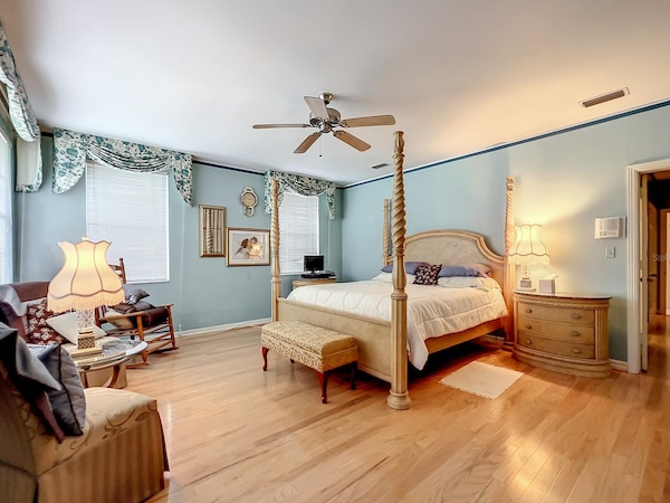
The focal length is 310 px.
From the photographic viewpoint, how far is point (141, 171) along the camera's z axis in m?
4.15

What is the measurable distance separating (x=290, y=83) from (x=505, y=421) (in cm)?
309

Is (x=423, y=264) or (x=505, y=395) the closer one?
(x=505, y=395)

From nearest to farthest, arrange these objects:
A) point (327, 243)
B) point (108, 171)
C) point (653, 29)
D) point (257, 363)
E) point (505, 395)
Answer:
point (653, 29) → point (505, 395) → point (257, 363) → point (108, 171) → point (327, 243)

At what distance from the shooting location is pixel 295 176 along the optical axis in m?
5.62

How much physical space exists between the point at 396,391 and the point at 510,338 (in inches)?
90.2

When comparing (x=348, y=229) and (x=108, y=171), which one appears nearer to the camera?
(x=108, y=171)

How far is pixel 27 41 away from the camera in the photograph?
213cm

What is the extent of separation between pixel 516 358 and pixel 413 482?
248 cm

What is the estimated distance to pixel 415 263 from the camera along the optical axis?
184 inches

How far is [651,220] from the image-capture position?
517cm

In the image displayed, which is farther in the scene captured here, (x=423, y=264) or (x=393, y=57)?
(x=423, y=264)

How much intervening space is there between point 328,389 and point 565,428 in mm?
1779

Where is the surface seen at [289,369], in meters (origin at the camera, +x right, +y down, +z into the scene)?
(-0.48, 1.25, 3.25)

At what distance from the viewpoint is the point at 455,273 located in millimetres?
4010

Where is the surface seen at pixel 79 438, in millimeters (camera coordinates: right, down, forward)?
(-1072, 788, 1292)

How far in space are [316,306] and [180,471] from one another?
186 centimetres

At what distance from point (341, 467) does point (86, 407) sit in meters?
1.32

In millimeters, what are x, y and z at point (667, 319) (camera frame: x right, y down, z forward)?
(5918, 1208, 5427)

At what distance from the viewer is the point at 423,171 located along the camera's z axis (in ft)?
16.6

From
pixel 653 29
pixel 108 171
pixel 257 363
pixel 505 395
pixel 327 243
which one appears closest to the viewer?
pixel 653 29

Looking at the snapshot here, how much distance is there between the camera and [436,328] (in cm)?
286

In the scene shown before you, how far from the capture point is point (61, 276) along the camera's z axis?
6.14ft
